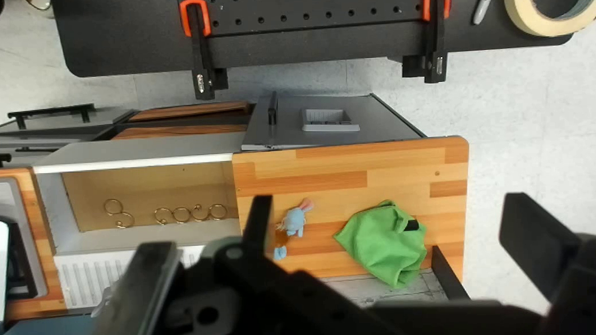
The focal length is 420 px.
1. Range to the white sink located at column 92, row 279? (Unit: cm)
About 78.8 centimeters
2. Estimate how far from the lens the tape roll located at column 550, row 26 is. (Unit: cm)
About 47.7 centimeters
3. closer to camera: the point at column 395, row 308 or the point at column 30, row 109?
The point at column 395, row 308
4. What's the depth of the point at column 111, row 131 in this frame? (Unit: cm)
About 99.6 centimeters
